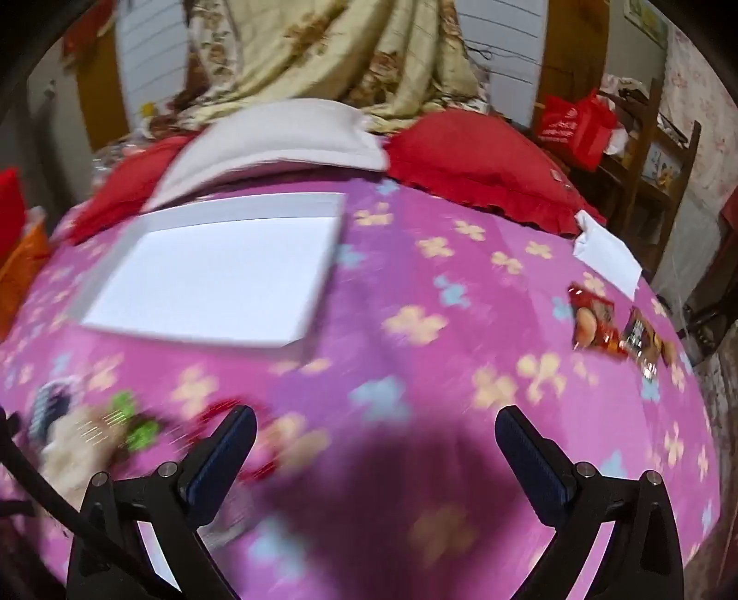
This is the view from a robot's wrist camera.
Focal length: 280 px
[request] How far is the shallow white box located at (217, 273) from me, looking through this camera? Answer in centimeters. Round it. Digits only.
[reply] 26
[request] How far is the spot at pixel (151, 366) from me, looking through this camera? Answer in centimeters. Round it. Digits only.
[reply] 20
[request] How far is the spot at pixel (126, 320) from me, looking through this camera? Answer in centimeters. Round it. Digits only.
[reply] 22
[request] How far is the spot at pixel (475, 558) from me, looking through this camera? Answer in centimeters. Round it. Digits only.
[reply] 12
